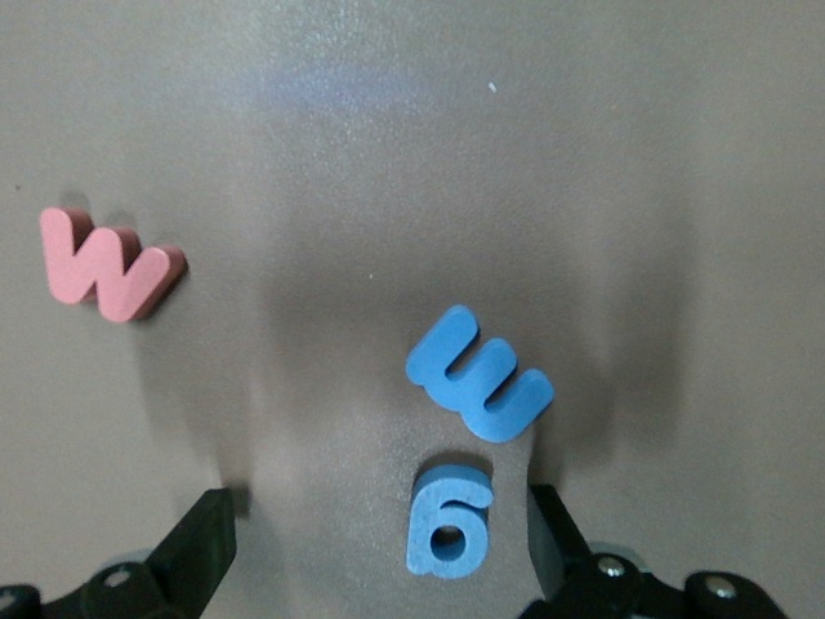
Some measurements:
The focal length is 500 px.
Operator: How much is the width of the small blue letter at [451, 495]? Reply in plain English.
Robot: Looks like 2.2 cm.
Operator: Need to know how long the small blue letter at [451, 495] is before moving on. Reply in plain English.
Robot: It comes to about 3.4 cm.
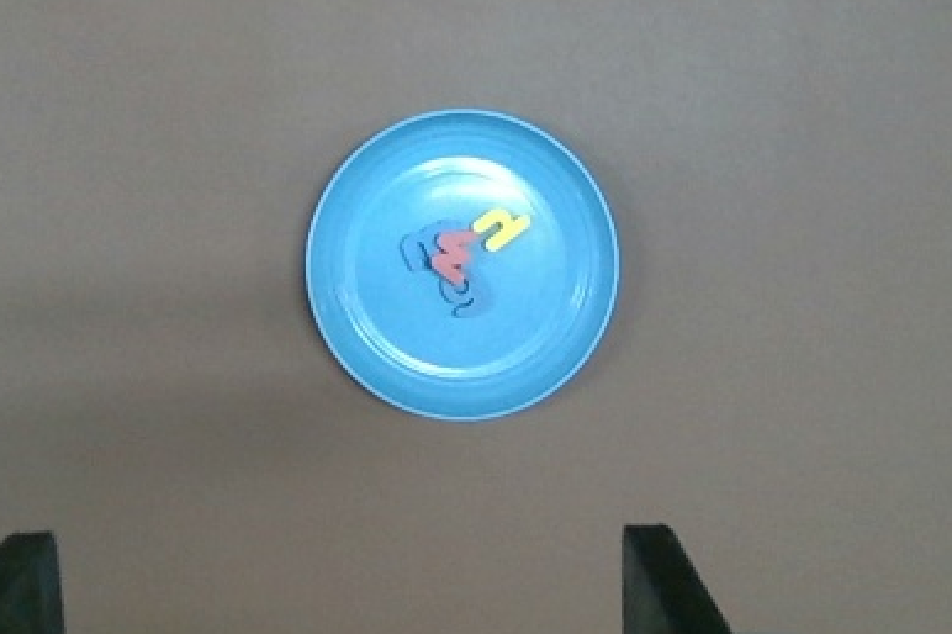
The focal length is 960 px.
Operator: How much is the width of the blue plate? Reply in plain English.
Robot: Looks like 19.8 cm.
